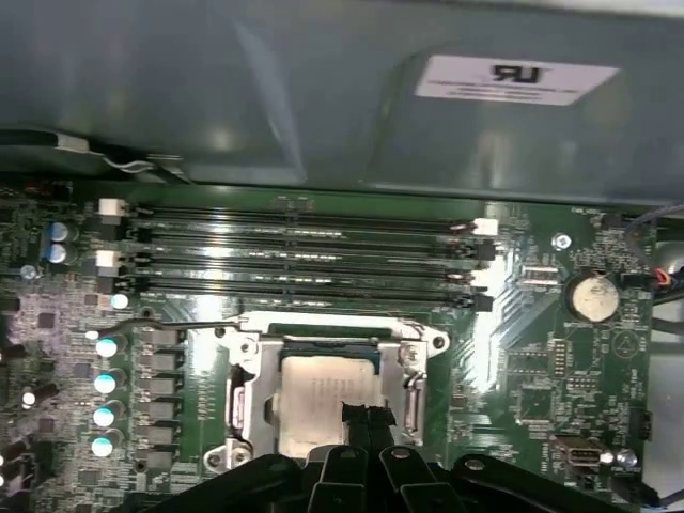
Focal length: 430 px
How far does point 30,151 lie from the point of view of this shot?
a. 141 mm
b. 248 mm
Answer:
a. 141 mm
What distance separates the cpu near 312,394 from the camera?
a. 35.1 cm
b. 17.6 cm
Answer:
b. 17.6 cm
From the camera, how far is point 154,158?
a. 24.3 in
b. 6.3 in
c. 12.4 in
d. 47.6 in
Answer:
b. 6.3 in
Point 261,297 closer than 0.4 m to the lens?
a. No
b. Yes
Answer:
b. Yes
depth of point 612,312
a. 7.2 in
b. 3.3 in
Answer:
a. 7.2 in
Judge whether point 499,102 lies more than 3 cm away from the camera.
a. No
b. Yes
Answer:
b. Yes
